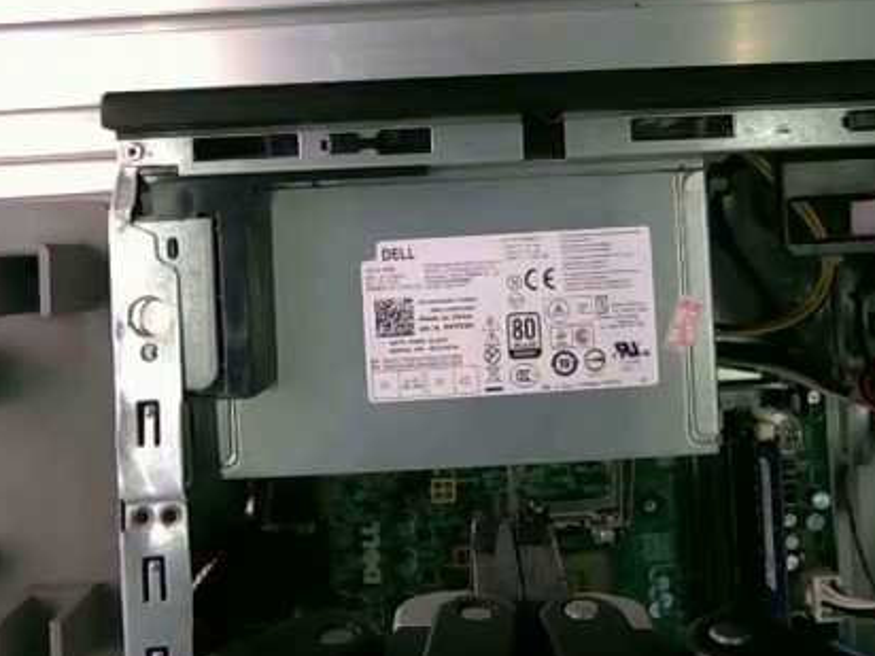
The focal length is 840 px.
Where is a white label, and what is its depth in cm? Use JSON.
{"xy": [542, 311], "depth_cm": 22.4}
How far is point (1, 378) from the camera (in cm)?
37.2
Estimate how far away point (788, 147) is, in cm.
21.9
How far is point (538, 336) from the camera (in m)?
0.224
